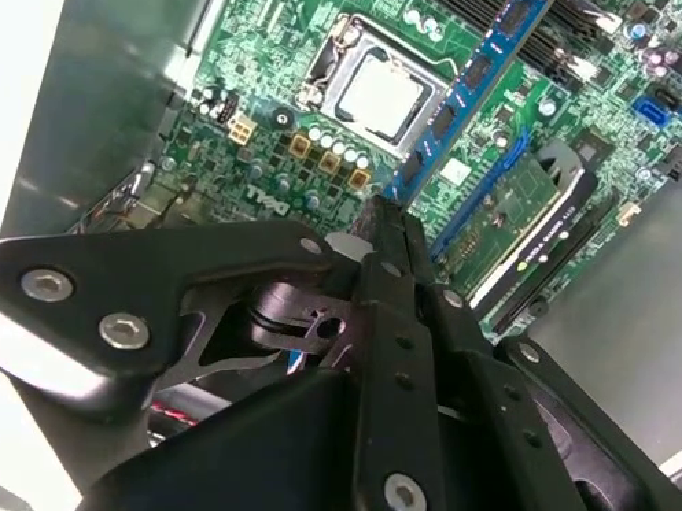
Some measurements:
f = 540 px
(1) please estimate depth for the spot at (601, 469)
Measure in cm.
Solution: 9.8cm
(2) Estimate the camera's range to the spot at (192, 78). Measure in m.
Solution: 0.283m
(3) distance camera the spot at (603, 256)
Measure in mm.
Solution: 310mm
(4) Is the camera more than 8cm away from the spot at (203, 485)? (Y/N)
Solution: N
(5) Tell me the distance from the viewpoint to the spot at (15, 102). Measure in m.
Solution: 0.149m
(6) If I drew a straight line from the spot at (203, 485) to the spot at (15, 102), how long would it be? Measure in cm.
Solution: 13.3cm
